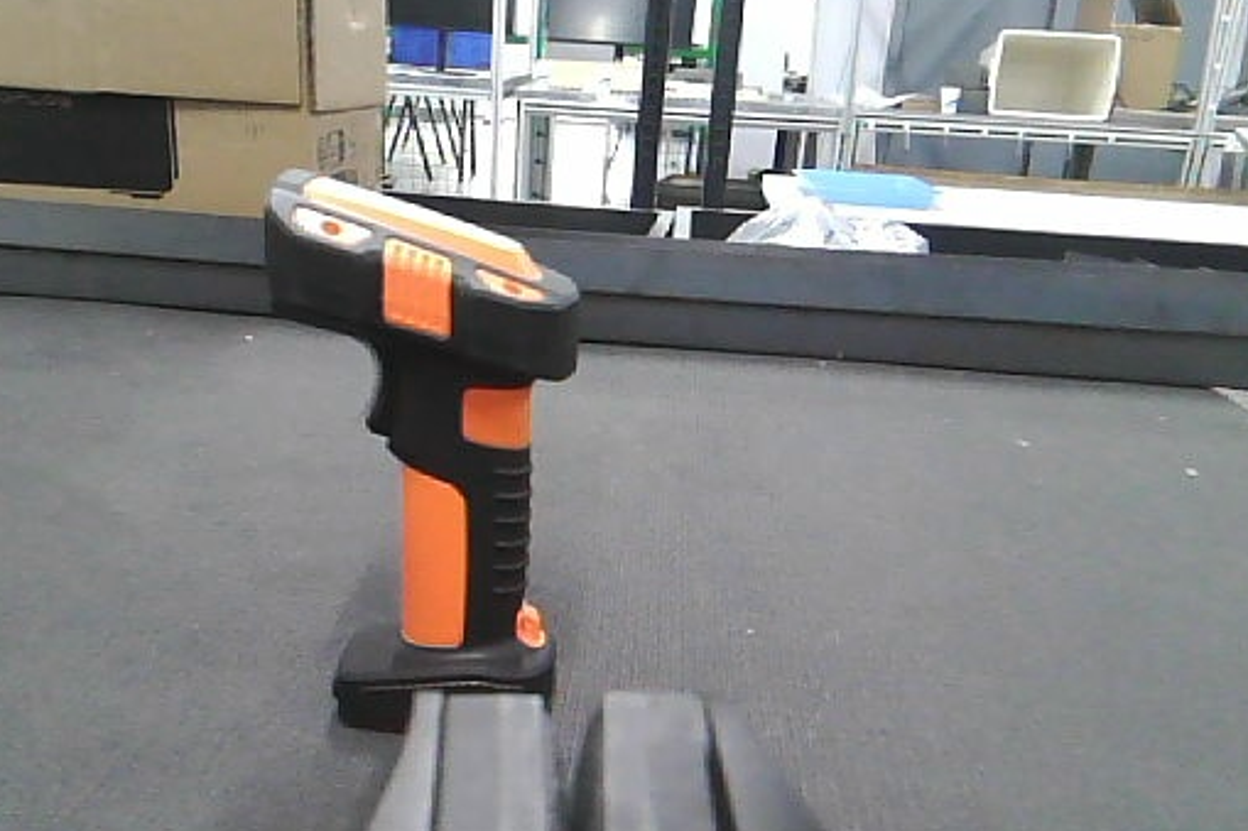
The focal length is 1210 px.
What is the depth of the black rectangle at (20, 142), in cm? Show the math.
Actual size ≈ 7.1 cm
Opposite edges: (18, 183), (24, 93)
Size in the image = √((24 − 18)² + (183 − 93)²) = 90 px
Distance = focal length × actual size ÷ size in the image = 1210 × 7.1 ÷ 90 = 95.5 cm
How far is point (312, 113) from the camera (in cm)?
96.3
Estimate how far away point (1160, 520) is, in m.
0.649
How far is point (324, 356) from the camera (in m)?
0.870
